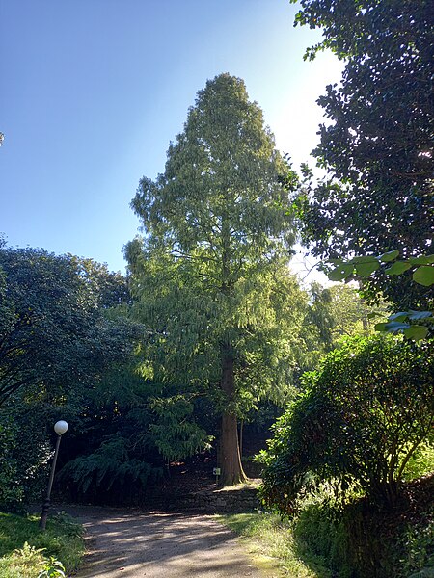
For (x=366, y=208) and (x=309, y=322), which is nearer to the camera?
(x=366, y=208)

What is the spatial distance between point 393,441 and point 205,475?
13.1 meters

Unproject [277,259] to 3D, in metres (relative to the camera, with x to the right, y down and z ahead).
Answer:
(1.85, -0.90, 11.62)

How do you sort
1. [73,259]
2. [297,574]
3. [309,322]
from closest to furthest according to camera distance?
[297,574] < [73,259] < [309,322]

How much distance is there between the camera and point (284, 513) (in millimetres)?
5457

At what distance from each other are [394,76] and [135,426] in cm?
1422

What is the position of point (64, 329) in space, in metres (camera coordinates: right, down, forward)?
(-3.50, 0.94, 8.64)

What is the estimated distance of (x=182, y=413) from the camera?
41.2ft

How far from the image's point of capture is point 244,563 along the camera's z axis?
17.0 feet

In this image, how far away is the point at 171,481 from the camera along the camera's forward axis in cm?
1538

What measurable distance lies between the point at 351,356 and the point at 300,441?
1.25 m

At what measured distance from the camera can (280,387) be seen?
36.8 feet

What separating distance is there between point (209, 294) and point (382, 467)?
7.69 meters

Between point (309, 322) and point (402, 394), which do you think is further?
point (309, 322)

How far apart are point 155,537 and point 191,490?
588 centimetres

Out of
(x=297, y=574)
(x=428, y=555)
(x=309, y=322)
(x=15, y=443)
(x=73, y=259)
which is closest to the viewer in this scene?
(x=428, y=555)

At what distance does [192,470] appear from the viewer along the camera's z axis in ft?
55.4

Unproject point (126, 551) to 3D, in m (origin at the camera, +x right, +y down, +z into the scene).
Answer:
(-1.59, 4.64, 6.67)

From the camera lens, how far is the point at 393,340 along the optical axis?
15.5 ft

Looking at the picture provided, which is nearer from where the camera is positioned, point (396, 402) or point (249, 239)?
point (396, 402)

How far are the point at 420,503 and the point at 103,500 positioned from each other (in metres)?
13.5

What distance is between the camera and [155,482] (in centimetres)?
1474

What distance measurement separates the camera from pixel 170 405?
12.1 meters
